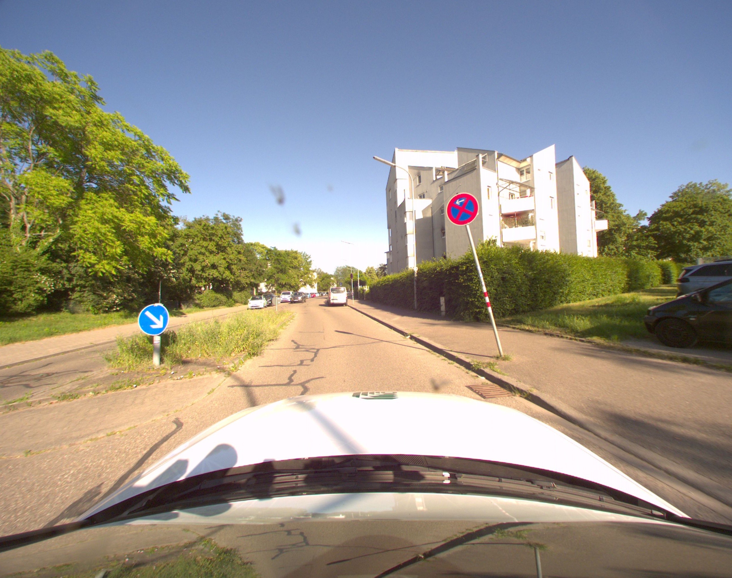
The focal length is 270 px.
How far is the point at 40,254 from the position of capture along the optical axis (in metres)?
14.3

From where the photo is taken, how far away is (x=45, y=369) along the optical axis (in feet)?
21.6

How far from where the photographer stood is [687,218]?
43.5 m

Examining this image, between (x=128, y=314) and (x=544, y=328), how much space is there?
918 inches

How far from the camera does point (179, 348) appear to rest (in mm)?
6094

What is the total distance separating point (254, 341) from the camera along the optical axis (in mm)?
6247

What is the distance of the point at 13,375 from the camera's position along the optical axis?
6229mm

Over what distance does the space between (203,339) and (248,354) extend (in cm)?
106

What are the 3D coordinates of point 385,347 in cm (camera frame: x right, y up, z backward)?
(39, -153, -708)

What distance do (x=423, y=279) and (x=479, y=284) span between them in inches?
200

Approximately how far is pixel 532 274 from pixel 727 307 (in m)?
6.62

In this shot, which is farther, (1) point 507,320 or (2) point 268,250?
(2) point 268,250

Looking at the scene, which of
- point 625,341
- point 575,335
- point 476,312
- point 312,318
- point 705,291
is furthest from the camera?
point 312,318

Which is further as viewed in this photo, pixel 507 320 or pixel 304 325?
pixel 304 325

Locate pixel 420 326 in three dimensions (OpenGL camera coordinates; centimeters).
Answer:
(180, -140, -993)

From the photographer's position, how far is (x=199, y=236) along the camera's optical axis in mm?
28538

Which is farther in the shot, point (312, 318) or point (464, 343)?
point (312, 318)

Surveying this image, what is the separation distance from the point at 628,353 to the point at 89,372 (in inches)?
425

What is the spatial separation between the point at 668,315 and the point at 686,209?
5974cm

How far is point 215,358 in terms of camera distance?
567 centimetres

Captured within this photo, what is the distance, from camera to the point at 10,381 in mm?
5676

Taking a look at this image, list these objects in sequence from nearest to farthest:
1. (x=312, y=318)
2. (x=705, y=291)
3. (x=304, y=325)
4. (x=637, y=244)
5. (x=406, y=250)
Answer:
(x=705, y=291) → (x=304, y=325) → (x=312, y=318) → (x=406, y=250) → (x=637, y=244)

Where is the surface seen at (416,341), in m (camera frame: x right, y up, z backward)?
(1.33, -1.54, -7.96)
